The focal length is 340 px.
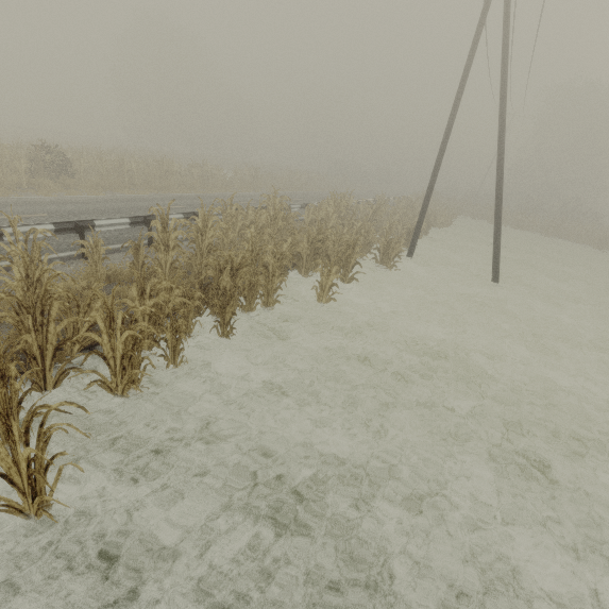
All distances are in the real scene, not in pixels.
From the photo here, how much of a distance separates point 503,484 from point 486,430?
1.16m

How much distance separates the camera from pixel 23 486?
317cm

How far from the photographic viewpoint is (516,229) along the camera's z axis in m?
34.7

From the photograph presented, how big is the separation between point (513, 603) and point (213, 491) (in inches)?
139

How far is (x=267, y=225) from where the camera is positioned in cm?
1083

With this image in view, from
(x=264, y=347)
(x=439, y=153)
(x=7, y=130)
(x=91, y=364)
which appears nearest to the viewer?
(x=91, y=364)

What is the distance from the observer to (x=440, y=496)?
4560mm

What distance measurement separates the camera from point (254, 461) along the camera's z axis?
15.1ft

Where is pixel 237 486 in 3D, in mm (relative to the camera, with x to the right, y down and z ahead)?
(-847, 2311, 4233)

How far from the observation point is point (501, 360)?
857cm

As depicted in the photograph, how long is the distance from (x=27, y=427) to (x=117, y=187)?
63.7 ft

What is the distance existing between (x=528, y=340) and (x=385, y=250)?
19.6 ft

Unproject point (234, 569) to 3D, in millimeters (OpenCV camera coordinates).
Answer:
(-716, 2713, 3378)

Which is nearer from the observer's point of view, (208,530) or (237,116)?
(208,530)

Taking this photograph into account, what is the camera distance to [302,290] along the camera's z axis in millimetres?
10773

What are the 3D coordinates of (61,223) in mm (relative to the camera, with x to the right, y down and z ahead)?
(-5946, -1960, 8503)

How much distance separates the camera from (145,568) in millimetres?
3271

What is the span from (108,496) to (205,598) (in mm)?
1617

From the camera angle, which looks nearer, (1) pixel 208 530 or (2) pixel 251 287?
(1) pixel 208 530

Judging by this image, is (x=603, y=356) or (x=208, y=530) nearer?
(x=208, y=530)

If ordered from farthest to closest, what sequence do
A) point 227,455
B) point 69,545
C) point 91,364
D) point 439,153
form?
point 439,153 → point 91,364 → point 227,455 → point 69,545

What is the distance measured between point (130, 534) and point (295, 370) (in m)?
3.80
